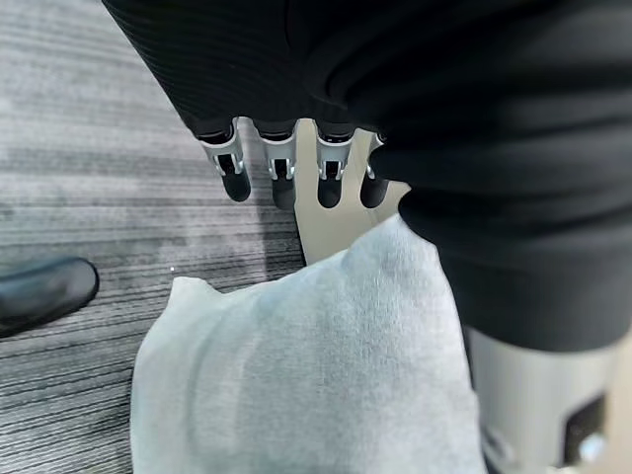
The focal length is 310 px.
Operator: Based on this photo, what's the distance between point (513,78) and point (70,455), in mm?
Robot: about 502 millimeters
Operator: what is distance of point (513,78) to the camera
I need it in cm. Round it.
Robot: about 4 centimeters
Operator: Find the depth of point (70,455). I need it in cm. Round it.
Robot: about 35 centimeters
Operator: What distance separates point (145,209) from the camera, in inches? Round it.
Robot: about 18 inches
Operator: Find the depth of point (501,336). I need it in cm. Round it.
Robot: about 7 centimeters
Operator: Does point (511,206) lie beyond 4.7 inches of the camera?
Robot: no
